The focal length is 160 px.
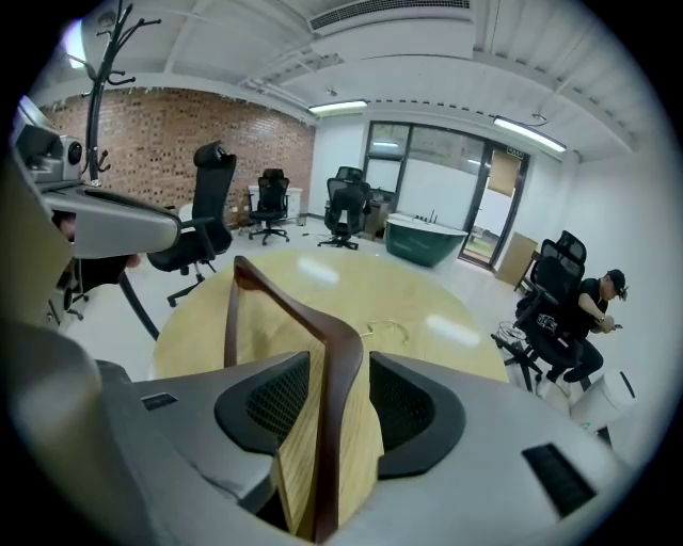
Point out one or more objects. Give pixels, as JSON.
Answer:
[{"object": "hanger", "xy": [280, 293]}]

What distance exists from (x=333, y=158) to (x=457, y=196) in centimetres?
544.5

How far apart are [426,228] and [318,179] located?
5.709 meters

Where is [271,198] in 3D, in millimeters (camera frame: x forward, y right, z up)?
(4308, -1938, 2160)

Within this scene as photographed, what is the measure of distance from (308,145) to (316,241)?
16.983ft

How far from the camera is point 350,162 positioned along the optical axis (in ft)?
20.325

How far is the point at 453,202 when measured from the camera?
5.055 meters

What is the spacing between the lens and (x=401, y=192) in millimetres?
5977

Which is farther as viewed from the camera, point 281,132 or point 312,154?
point 312,154

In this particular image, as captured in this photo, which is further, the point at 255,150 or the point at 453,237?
the point at 255,150

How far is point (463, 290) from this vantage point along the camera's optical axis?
3502mm

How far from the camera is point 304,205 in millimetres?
7662

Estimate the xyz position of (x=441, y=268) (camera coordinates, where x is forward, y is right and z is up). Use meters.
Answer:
(4.483, 3.209, 0.124)

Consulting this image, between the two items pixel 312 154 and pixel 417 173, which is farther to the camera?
pixel 312 154

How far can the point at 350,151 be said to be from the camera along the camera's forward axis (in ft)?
19.697

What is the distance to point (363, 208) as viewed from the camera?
3.490 metres

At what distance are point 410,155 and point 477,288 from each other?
17.756 feet

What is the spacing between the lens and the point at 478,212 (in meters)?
4.651
